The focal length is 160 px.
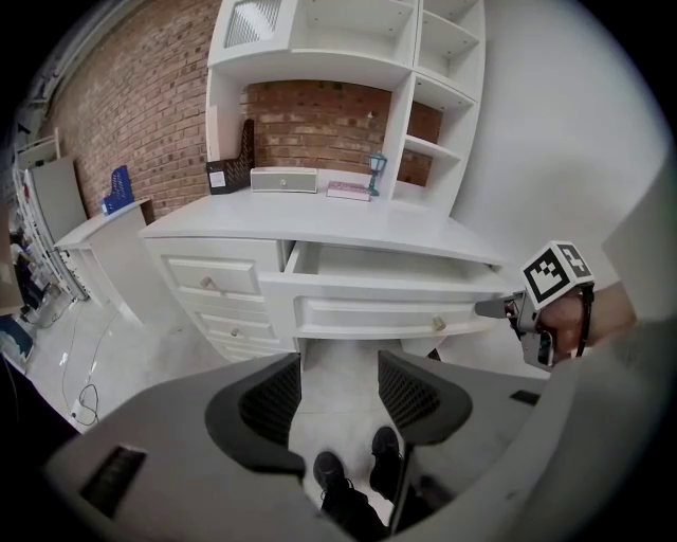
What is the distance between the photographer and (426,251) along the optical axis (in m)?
0.295

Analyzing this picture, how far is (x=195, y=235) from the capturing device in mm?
248

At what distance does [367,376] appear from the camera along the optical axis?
2.386 feet

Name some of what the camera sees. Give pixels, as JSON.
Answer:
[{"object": "drawer", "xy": [391, 312]}, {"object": "small knob", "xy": [438, 323]}]

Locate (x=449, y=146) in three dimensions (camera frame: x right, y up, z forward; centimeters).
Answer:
(48.5, 54.8, 51.5)

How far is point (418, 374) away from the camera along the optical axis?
0.060m

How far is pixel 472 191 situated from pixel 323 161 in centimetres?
78.1

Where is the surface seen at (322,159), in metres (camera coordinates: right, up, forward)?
(-0.089, 0.574, 0.723)

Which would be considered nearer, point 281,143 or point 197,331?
point 281,143

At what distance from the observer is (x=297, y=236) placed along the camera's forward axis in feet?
0.877

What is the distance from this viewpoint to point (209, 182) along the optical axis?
0.451m

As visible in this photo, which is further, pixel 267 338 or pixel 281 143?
pixel 281 143

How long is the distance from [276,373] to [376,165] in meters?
0.730

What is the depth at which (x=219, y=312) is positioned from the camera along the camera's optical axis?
0.400 metres

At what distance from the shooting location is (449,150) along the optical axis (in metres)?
0.447

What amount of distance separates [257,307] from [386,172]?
0.676 metres

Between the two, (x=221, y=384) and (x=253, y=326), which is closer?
(x=221, y=384)

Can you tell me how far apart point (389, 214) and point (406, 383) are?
447mm
